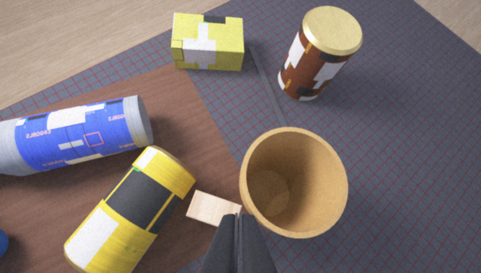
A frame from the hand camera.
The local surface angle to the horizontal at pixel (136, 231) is 38 degrees.
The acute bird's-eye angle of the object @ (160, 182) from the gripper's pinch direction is 58 degrees.
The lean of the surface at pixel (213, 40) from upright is 90 degrees.
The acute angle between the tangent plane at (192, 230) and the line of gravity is 90 degrees.
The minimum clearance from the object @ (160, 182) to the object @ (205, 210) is 1.6 cm.
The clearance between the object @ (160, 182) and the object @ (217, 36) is 13.7 cm.
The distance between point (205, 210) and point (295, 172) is 14.0 cm.
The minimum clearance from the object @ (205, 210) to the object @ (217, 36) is 19.7 cm.
